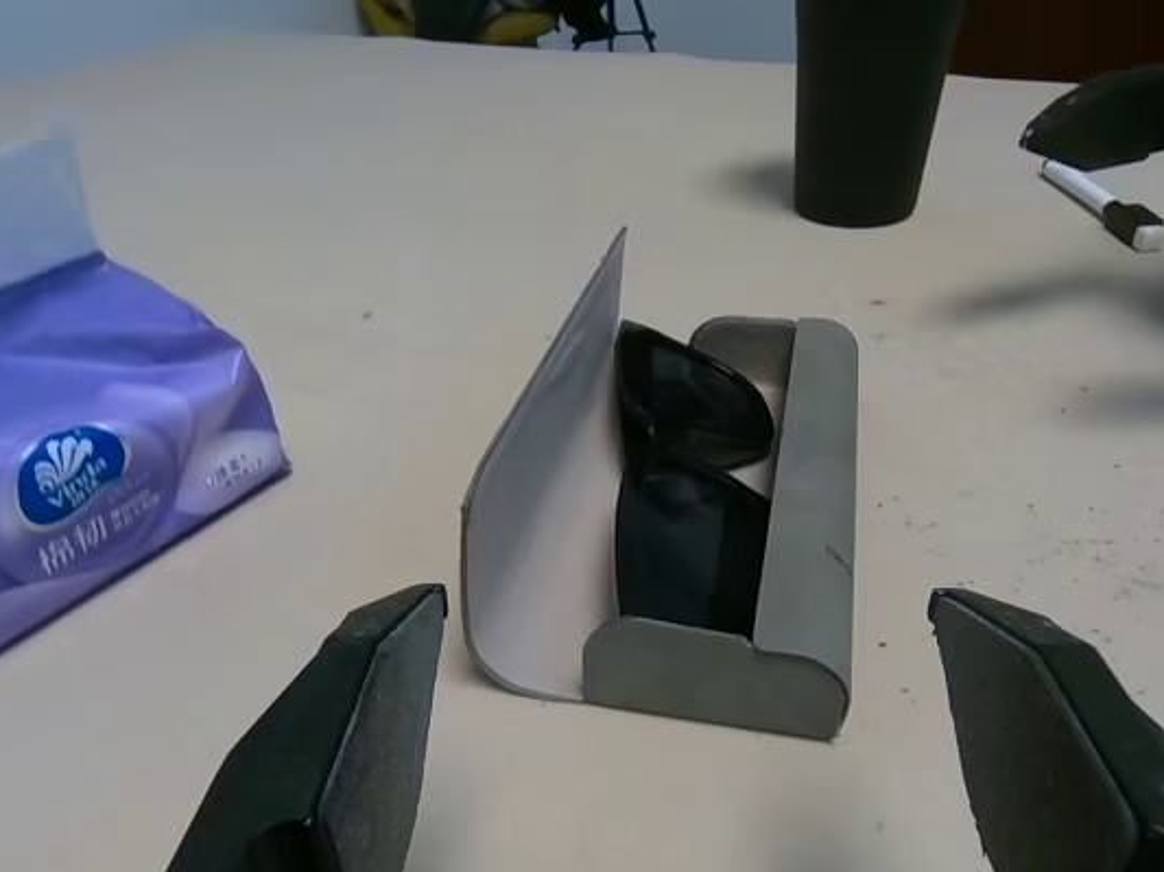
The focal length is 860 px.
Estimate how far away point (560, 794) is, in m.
0.177
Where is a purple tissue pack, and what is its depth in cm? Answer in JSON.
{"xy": [62, 468], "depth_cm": 20.6}
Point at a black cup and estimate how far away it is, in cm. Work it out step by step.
Location: (868, 112)
Edges: (796, 112), (936, 114)
Apparent size = √((936 − 796)² + (114 − 112)²) = 140 px
Physical size ≈ 6.2 cm
Distance from the camera = focal length × physical size ÷ apparent size = 860 × 6.2 ÷ 140 = 38.1 cm
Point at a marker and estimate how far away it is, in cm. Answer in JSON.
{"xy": [1106, 204], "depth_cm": 40.2}
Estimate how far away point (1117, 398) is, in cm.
28.2
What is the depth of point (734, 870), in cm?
16.1
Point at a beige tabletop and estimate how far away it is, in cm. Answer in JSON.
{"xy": [346, 241], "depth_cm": 43.1}
